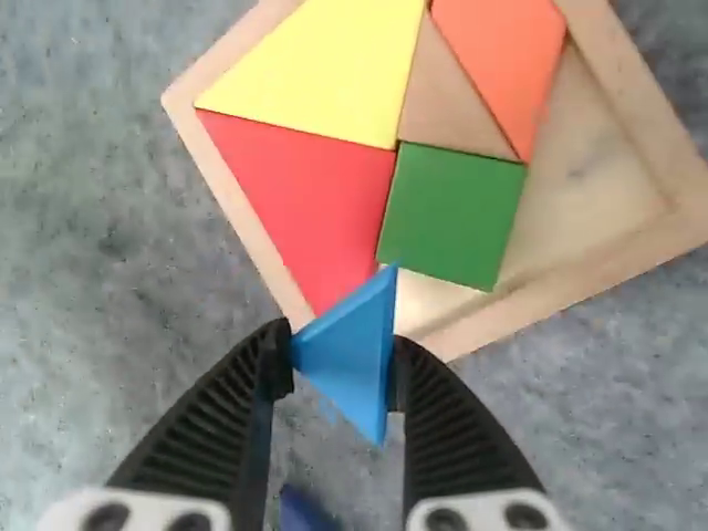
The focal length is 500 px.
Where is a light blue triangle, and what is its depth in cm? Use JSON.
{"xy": [352, 357], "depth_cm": 12.1}
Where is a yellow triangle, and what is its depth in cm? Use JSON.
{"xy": [321, 72], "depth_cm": 16.9}
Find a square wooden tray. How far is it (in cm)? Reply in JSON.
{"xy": [637, 144], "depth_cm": 14.6}
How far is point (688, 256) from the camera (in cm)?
14.1
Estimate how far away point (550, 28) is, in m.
0.141
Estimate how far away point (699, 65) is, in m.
0.145
